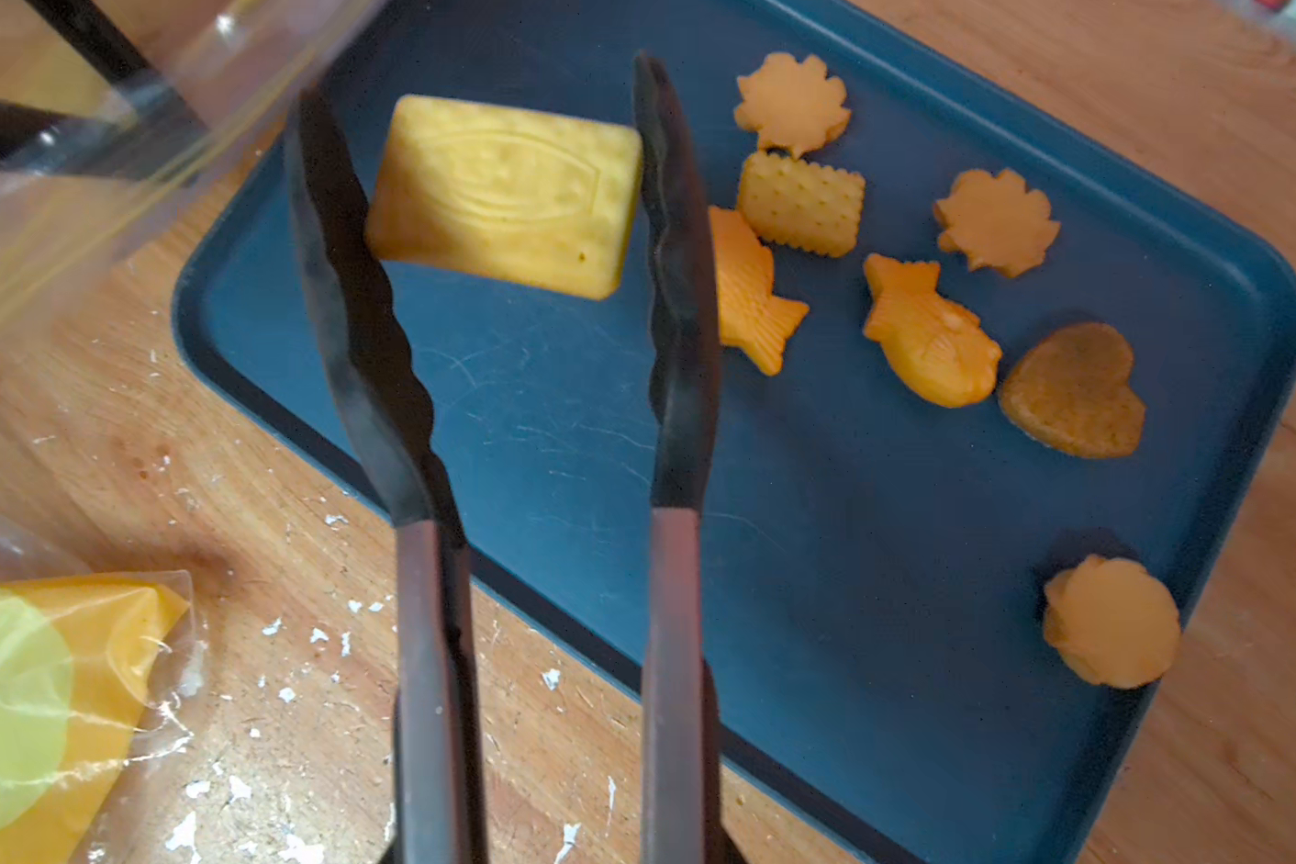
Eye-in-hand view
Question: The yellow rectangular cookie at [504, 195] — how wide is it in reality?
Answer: 0.03 metres.

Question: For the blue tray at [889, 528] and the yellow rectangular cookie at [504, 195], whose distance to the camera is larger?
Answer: The blue tray.

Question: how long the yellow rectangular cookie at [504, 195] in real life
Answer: 0.05 metres.

